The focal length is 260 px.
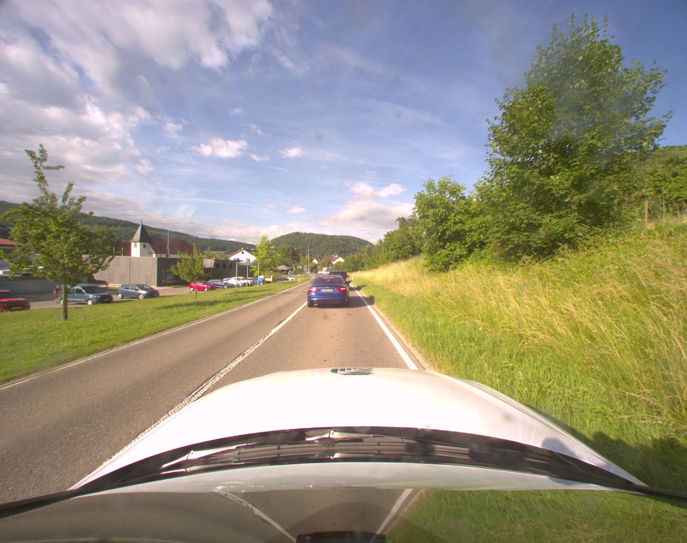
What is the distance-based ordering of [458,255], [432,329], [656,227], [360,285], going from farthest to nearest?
[360,285] → [458,255] → [656,227] → [432,329]

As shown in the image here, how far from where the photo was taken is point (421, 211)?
16166 mm

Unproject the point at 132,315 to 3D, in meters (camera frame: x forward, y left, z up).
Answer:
(11.50, 9.64, -2.00)

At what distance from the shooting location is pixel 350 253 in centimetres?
7981

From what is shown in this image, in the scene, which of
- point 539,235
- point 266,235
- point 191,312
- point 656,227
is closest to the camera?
point 656,227

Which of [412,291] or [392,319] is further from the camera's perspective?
[412,291]

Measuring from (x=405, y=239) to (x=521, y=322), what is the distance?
137 feet

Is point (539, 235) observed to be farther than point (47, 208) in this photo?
No

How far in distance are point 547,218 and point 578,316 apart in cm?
449

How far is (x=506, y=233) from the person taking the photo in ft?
36.8

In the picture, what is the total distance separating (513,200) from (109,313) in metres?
19.7

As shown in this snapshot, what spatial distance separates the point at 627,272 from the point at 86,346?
12.1 m

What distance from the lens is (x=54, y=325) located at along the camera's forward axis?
9789 mm

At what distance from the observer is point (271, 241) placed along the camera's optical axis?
1597 inches

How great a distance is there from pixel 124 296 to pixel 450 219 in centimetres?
3245

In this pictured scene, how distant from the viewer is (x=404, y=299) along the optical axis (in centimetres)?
1112

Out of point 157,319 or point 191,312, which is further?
point 191,312

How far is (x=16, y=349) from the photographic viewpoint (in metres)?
6.27

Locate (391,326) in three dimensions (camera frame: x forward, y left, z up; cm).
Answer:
(711, -119, -154)

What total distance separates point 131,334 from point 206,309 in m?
6.50

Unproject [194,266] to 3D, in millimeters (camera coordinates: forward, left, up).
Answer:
(21285, 12709, 246)

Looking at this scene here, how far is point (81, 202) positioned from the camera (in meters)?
11.7

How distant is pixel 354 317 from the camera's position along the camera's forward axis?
336 inches
